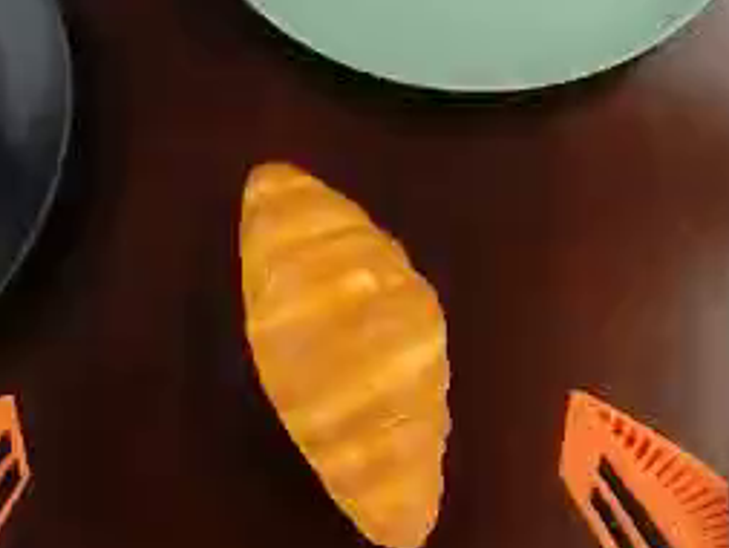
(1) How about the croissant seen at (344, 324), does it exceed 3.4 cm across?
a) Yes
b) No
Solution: a
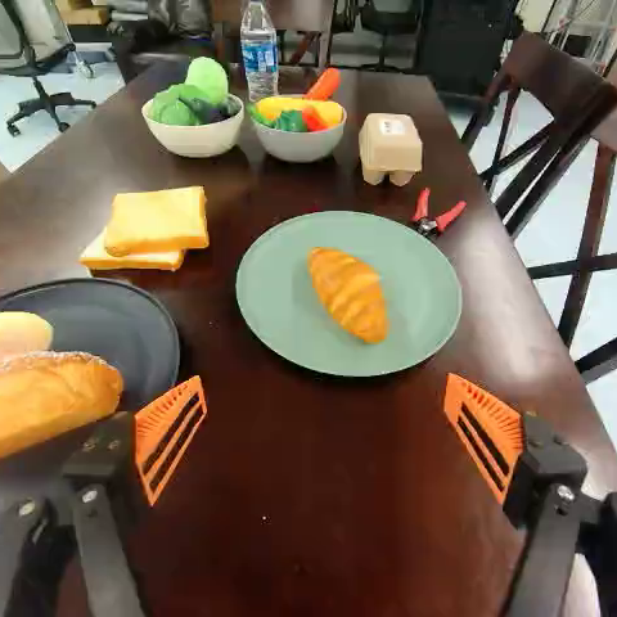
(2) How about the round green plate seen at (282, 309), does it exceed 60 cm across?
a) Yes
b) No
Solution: b
